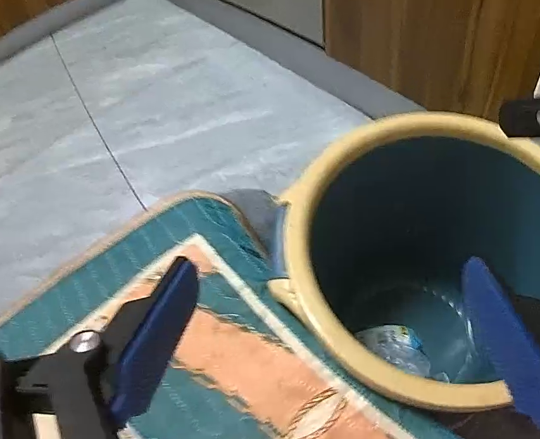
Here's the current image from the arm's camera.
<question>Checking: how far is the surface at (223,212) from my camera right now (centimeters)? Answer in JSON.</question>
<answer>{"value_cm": 35}</answer>
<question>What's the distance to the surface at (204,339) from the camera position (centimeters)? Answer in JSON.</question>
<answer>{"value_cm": 27}</answer>
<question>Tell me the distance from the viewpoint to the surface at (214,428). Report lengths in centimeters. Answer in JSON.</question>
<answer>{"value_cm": 23}</answer>
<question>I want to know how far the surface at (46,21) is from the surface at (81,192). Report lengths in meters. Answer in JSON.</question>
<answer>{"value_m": 0.96}</answer>
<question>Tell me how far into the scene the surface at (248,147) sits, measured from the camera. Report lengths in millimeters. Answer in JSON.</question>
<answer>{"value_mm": 717}</answer>
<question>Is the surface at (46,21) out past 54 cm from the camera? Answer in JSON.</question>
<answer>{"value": true}</answer>
